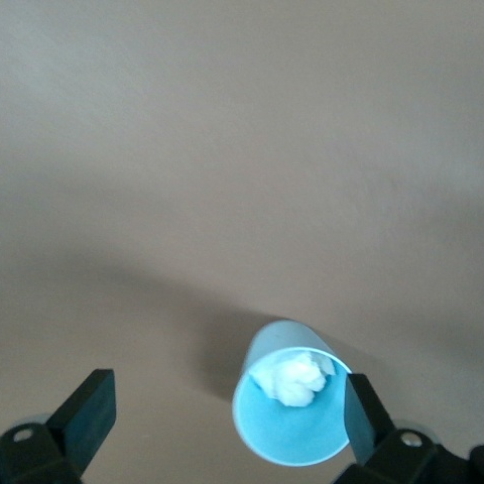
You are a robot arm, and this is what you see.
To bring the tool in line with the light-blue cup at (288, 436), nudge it right.
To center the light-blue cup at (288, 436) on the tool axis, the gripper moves 3.3 cm to the right and 7.3 cm down.
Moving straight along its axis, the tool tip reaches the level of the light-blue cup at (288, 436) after 9.0 cm.
